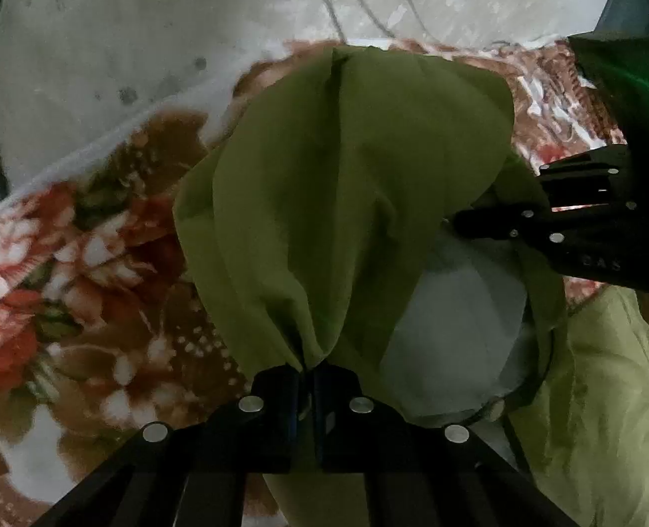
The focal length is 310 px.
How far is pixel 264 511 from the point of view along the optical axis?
15.4 centimetres

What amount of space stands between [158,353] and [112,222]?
10.1 cm

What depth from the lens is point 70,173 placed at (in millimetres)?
181

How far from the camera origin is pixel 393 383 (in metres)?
0.141

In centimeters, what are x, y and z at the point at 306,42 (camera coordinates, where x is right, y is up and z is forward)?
(-1.3, 21.2, 23.7)

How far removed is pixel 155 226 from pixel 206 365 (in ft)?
0.348

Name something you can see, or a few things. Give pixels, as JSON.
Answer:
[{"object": "olive-green hooded jacket", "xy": [339, 181]}, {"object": "floral blanket", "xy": [26, 302]}]

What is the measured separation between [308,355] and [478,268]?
0.111 metres

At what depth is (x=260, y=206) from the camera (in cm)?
11.3

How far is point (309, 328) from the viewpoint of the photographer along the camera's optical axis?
0.341ft

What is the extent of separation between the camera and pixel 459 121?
10.5cm

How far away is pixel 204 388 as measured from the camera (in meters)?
0.177

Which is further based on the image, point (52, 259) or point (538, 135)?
point (538, 135)

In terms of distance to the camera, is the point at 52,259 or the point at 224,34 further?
the point at 224,34

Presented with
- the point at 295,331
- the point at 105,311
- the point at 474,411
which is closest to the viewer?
the point at 295,331

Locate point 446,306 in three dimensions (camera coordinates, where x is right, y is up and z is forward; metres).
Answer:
(0.064, -0.022, 0.151)

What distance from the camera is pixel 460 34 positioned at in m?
0.314

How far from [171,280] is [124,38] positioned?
19.4 cm
